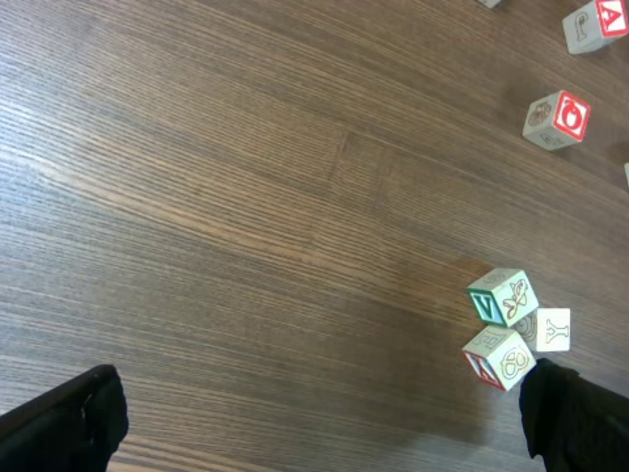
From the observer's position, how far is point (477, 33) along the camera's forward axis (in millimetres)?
318

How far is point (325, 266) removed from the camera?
0.278 meters

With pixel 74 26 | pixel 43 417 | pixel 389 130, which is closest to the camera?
pixel 43 417

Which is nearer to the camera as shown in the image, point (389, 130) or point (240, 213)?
point (240, 213)

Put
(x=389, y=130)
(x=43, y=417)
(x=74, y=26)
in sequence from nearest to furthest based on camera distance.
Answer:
(x=43, y=417) < (x=74, y=26) < (x=389, y=130)

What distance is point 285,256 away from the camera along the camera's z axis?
0.271m

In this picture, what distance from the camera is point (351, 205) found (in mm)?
284

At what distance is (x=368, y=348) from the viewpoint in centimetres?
28.3

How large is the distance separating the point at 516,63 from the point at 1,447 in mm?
373

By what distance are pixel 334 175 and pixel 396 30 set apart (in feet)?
0.380

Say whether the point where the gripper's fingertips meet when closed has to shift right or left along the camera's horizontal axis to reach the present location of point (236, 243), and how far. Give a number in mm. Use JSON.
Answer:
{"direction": "left", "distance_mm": 50}

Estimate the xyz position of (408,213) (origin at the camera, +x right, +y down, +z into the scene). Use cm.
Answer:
(6.5, -1.6, 29.5)

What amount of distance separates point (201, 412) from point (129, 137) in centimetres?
16.7

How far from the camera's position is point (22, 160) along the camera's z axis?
9.21 inches

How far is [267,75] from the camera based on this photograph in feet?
0.894

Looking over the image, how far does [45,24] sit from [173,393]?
22.1 cm

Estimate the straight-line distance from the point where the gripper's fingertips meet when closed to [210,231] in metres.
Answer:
0.180

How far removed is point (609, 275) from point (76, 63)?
1.364 feet

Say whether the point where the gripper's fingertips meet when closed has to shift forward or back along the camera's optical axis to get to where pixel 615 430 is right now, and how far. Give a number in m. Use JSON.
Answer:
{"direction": "back", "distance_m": 0.028}

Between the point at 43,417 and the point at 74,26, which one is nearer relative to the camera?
the point at 43,417

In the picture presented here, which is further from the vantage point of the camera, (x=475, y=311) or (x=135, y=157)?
(x=475, y=311)

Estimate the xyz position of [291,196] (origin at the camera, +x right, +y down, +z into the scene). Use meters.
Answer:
(-0.014, -0.025, 0.273)

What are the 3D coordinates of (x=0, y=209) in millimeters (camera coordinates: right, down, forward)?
(-167, -14, 230)

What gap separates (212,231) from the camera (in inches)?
10.21

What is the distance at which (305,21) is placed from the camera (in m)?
0.281

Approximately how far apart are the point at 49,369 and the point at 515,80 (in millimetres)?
370

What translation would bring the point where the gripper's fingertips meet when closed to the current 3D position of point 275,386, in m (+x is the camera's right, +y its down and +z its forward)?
(-0.026, 0.060, 0.171)
